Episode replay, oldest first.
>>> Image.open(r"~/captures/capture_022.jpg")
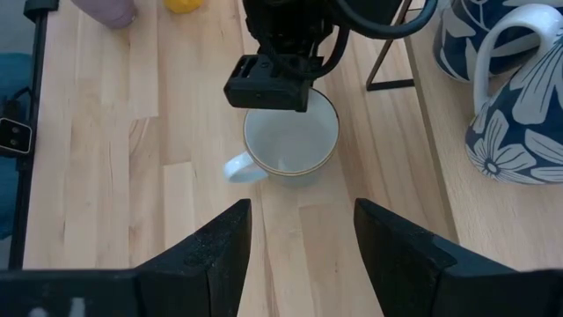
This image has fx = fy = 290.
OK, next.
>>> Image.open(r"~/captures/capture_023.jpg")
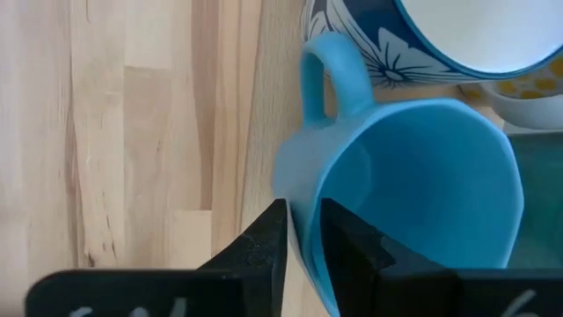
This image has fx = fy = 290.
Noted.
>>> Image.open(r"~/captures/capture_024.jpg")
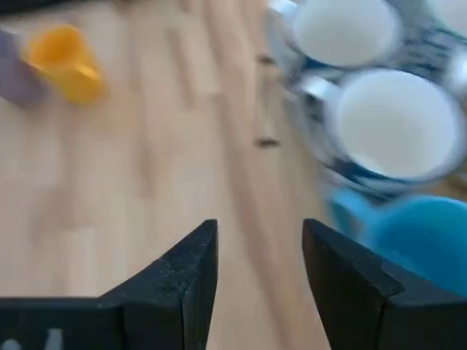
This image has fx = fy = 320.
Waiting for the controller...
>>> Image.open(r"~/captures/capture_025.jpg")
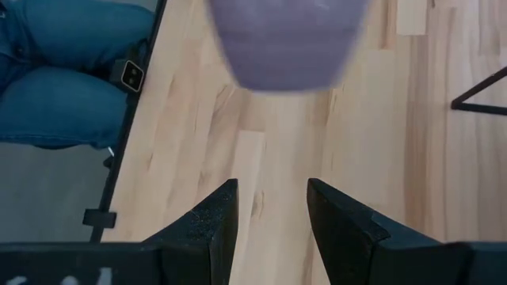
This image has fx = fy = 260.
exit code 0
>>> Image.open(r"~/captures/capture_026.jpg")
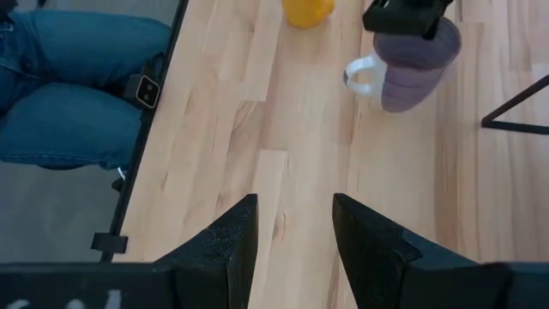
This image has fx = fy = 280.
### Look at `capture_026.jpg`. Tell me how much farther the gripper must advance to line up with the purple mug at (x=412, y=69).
about 202 mm

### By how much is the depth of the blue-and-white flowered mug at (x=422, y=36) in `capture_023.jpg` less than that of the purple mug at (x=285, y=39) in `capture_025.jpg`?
35 mm

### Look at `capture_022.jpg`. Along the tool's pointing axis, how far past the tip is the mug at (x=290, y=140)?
about 164 mm

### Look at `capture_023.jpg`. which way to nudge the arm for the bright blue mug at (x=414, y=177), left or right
right

